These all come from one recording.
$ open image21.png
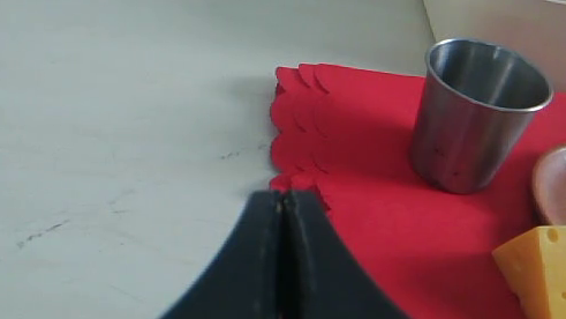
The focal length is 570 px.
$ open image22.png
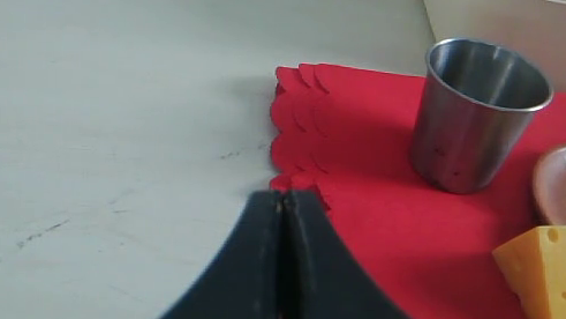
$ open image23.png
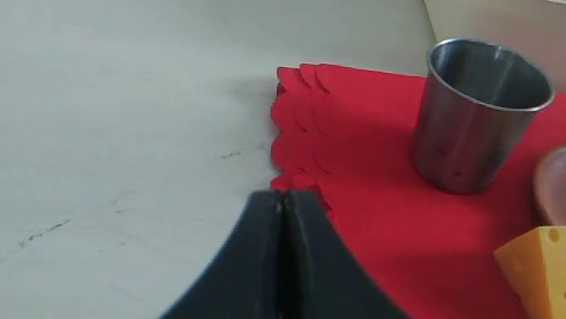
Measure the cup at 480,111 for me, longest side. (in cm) Approx. 9.7 centimeters
